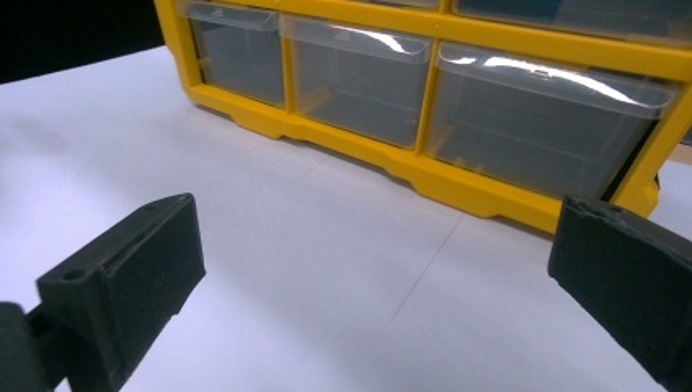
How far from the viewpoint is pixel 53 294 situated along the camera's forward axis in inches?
2.14

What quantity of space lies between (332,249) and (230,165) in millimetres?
122

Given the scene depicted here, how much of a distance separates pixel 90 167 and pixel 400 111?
0.246 m

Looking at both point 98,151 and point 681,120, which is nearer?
point 681,120

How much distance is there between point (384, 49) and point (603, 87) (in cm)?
11.9

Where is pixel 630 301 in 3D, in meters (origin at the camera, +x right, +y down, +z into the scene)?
(0.057, 0.021, 0.070)

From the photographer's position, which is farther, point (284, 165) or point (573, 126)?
point (284, 165)

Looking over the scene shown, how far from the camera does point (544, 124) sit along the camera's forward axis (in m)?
0.203

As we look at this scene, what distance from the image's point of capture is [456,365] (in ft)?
0.543

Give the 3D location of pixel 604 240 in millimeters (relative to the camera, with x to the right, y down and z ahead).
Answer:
(55, 10, 75)

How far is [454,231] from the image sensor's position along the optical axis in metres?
0.236

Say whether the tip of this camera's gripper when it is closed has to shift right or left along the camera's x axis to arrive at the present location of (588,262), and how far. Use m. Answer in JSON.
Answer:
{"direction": "right", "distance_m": 0.046}

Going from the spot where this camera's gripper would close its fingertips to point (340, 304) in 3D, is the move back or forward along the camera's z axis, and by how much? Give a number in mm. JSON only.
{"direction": "forward", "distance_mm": 78}

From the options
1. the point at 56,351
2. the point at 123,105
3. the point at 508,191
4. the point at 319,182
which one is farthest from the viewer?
the point at 123,105

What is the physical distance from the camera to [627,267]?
0.230ft

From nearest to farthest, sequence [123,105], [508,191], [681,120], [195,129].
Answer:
[681,120]
[508,191]
[195,129]
[123,105]

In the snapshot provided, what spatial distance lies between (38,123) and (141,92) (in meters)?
0.100

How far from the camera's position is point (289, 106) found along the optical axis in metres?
0.303

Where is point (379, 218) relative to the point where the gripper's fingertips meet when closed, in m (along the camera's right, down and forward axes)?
(0.015, 0.009, 0.131)

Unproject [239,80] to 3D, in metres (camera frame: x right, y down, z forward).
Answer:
(-0.098, -0.106, 0.327)

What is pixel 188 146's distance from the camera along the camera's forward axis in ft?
1.017

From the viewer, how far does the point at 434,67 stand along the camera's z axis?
217mm

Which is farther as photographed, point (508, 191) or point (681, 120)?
point (508, 191)

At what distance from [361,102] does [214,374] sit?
196 millimetres

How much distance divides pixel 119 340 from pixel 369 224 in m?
0.186

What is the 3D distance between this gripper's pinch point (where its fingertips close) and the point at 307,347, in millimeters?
92

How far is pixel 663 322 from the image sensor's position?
6.4 centimetres
